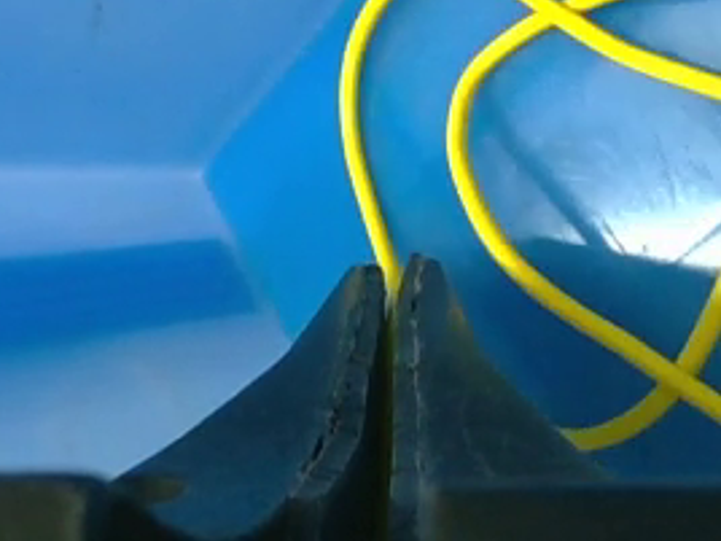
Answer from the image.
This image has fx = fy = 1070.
What's the depth of the surface at (445,469) in this frame? -> 0.078 m
What's the depth of the surface at (671,321) in this frame? -> 0.150 m
What's the depth of the surface at (329,313) in this frame? -> 0.121 m
What's the depth of the surface at (369,386) in this frame? -> 0.101 m
What's the depth of the surface at (698,178) in this frame? -> 0.145 m
